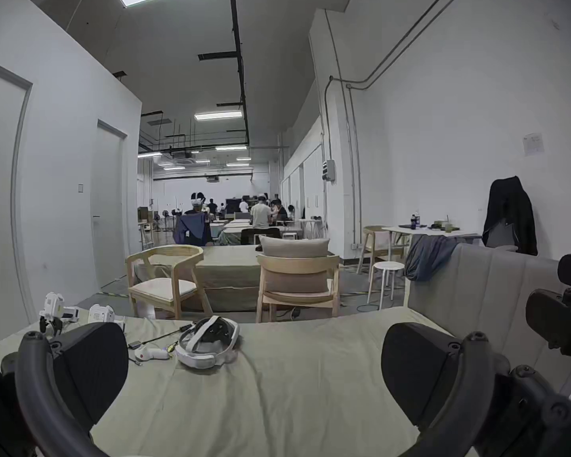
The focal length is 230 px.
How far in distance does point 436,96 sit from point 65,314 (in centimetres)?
371.8

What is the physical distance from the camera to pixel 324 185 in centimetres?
461.4

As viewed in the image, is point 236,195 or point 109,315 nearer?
point 109,315

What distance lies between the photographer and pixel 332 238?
14.380ft

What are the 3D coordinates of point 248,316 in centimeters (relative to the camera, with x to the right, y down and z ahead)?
(-32.6, 80.9, 195.9)

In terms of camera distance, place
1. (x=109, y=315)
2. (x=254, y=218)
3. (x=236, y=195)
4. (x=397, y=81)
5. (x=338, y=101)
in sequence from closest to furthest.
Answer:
(x=109, y=315) < (x=397, y=81) < (x=338, y=101) < (x=254, y=218) < (x=236, y=195)

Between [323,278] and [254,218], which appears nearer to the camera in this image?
[323,278]

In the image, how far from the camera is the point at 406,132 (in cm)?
274.0

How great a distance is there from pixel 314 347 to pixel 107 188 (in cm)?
323.4

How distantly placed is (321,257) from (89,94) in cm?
316.1

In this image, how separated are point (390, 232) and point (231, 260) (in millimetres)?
1850

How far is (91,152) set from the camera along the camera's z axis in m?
1.95

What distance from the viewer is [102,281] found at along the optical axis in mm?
2295

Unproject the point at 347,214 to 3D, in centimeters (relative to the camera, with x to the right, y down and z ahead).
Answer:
(106.9, -23.0, 378.5)

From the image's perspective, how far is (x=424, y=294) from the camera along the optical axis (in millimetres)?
939

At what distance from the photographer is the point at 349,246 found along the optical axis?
3.82m

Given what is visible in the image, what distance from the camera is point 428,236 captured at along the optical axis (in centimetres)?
94.0

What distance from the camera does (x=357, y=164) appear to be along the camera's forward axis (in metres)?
3.71

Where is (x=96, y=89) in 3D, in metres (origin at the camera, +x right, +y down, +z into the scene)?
(-2.364, -1.790, 1.795)

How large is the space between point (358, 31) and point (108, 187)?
17.320ft

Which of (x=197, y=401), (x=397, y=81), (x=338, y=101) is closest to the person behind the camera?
(x=197, y=401)

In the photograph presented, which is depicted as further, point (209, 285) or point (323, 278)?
point (209, 285)

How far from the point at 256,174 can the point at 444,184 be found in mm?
6327
